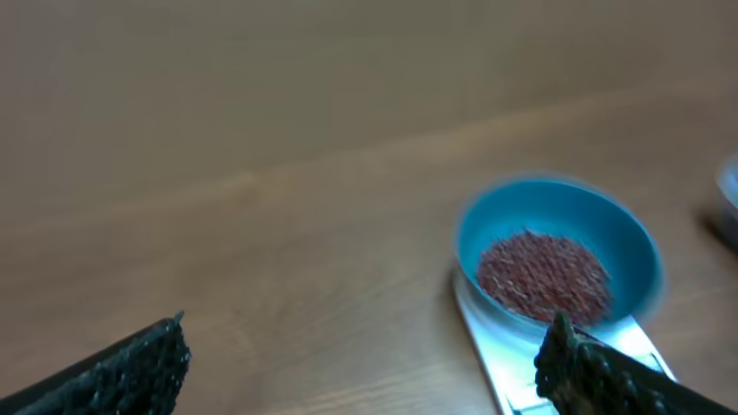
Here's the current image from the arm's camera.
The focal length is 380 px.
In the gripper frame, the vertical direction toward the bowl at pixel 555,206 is down.
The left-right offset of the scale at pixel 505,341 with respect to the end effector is 13.0 cm right.
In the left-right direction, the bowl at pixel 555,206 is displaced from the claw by 19.4 cm right.
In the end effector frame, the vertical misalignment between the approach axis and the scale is 20.0 cm down.
